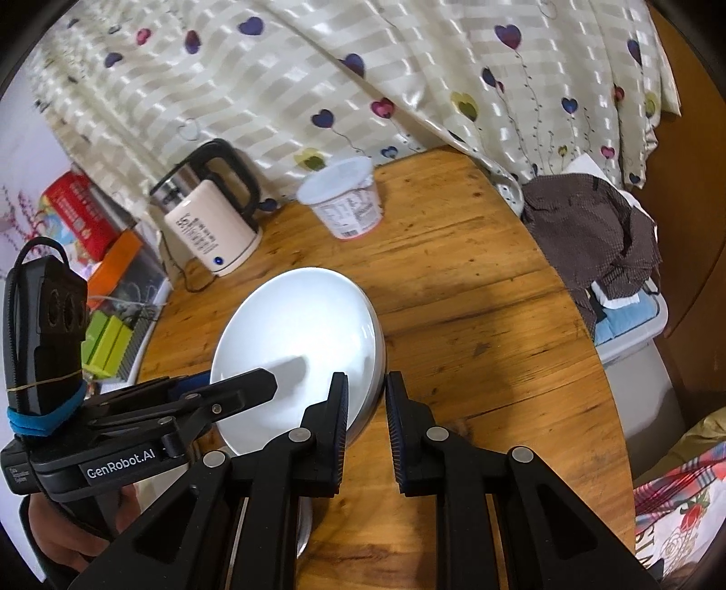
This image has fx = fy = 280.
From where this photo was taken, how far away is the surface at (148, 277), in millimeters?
680

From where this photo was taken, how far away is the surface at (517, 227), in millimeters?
295

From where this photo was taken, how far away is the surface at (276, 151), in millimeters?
498

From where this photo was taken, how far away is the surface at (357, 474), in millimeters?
210

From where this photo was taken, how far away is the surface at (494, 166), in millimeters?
450

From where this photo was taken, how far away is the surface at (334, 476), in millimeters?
66

